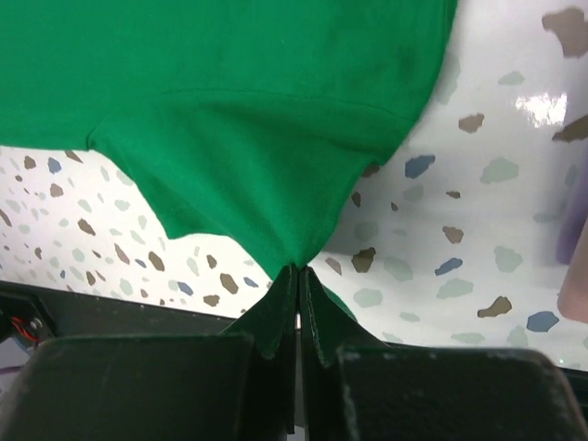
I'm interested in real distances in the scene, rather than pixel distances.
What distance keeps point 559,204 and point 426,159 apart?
5.9 centimetres

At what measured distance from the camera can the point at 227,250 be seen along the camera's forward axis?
257mm

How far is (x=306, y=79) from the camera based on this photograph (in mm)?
172

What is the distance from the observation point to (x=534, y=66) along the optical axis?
135 millimetres

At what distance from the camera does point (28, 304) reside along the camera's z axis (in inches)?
17.23

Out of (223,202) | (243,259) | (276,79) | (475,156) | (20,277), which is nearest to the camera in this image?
(475,156)

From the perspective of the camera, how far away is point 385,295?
21.7 cm

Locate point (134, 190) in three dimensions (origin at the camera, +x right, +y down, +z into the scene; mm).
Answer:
(-117, -22, 270)

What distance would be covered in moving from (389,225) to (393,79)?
0.07 meters

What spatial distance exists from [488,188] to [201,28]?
0.16m

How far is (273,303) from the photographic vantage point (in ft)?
0.32

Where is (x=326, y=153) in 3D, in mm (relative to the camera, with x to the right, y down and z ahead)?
(16, -33, 182)

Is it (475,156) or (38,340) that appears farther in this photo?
(38,340)

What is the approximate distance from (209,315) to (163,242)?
0.07 m

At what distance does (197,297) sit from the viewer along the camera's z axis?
0.30m

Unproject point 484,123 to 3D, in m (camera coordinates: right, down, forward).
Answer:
(0.080, -0.041, 0.151)

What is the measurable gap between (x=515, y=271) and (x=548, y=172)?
0.172 feet

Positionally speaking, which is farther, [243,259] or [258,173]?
[243,259]

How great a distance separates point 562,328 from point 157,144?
0.798 ft

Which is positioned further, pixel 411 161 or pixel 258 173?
pixel 258 173

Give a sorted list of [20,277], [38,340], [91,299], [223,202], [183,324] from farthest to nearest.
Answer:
1. [38,340]
2. [20,277]
3. [91,299]
4. [183,324]
5. [223,202]

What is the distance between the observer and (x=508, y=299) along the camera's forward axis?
18.4cm

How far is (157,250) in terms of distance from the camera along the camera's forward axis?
293 mm
